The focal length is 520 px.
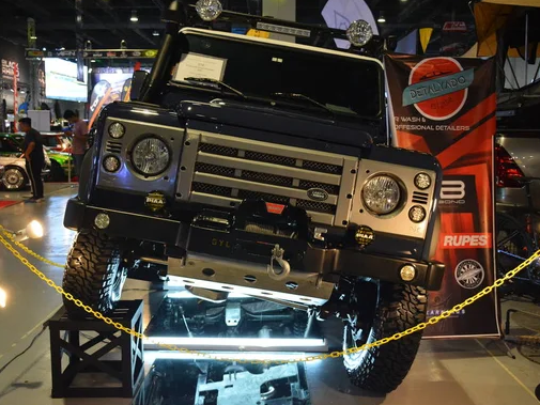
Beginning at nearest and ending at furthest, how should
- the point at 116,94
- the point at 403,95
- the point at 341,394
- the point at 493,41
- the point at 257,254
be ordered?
the point at 257,254, the point at 341,394, the point at 403,95, the point at 493,41, the point at 116,94

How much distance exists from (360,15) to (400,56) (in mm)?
4808

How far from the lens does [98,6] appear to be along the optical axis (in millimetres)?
21630

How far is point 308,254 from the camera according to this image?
2.70 m

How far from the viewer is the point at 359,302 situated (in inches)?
136

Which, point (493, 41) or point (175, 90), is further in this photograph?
point (493, 41)

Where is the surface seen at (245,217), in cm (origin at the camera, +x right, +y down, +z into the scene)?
(-13, 8, 273)

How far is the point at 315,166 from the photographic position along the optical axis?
2838 millimetres

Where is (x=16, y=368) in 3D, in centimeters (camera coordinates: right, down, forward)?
(-170, 111, 343)

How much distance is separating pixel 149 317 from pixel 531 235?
4.09 m

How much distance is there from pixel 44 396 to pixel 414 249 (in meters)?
2.36

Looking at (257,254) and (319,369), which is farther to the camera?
(319,369)

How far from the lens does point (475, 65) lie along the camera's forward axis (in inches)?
158

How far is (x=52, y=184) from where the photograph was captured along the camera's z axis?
14999mm

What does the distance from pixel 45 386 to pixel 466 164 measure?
11.1 feet

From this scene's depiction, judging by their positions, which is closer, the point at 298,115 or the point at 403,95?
the point at 298,115

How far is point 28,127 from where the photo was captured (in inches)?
424

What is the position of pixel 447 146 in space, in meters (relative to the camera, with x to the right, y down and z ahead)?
(1.38, -0.43, 4.04)

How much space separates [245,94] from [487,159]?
1946mm

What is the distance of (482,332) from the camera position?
413 centimetres

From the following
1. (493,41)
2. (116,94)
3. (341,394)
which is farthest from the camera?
(116,94)

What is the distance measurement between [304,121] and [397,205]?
0.71m

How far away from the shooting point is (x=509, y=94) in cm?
801
